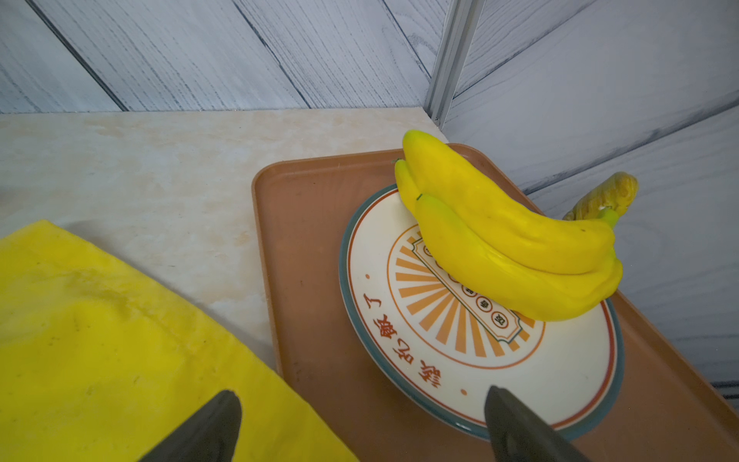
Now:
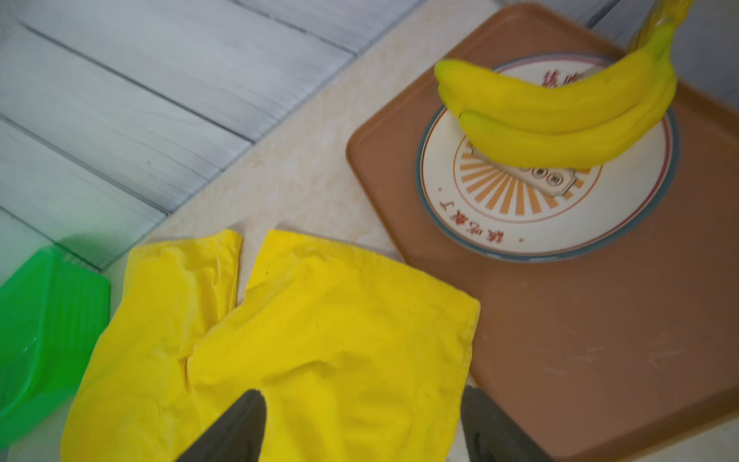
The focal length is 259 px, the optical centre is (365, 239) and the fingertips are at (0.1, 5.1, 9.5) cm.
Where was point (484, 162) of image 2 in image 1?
[425, 267]
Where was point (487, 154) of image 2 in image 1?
[436, 257]
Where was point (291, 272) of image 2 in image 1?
[31, 317]
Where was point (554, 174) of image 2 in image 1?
[499, 314]
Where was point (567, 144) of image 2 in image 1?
[535, 282]
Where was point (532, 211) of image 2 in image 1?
[475, 352]
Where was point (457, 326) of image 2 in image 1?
out of view
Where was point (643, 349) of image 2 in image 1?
out of view
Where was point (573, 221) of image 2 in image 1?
[522, 385]
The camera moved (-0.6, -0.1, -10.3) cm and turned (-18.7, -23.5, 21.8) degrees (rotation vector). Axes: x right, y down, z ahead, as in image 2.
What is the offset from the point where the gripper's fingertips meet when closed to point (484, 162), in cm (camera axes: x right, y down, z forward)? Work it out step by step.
Same point in image 1: (425, 267)
Lens distortion: small
Corrected for the turn = (425, 267) rotated by (18.7, 23.5, -21.8) degrees = (550, 124)
Disparity in x = 550 - 484 = 66 px
Pixels from centre = 550 - 365 = 185 px
Depth = (focal length * move right - pixels from centre * move ahead) / disparity = (259 * (-0.6) - 185 * (-10.3)) / 66 = (-155.4 - (-1905.5)) / 66 = 1750.1 / 66 = 26.5 cm
Right of the camera: about 12.2 cm
Down from the camera: about -7.3 cm
Offset = (right, down, depth) - fingertips = (12.2, -7.3, 26.5) - (0.1, 5.1, 9.5) = (12.1, -12.4, 17.0) cm
Between the fingers? no
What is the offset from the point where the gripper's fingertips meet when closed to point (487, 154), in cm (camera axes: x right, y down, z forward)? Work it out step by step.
Same point in image 1: (436, 257)
Lens distortion: small
Corrected for the turn = (436, 257) rotated by (18.7, 23.5, -21.8) degrees = (563, 104)
Disparity in x = 563 - 487 = 76 px
Pixels from centre = 563 - 365 = 198 px
Depth = (focal length * move right - pixels from centre * move ahead) / disparity = (259 * (-0.6) - 198 * (-10.3)) / 76 = (-155.4 - (-2039.4)) / 76 = 1884 / 76 = 24.8 cm
Right of the camera: about 11.7 cm
Down from the camera: about -7.6 cm
Offset = (right, down, depth) - fingertips = (11.7, -7.6, 24.8) - (0.1, 5.1, 9.5) = (11.6, -12.7, 15.3) cm
Between the fingers? no
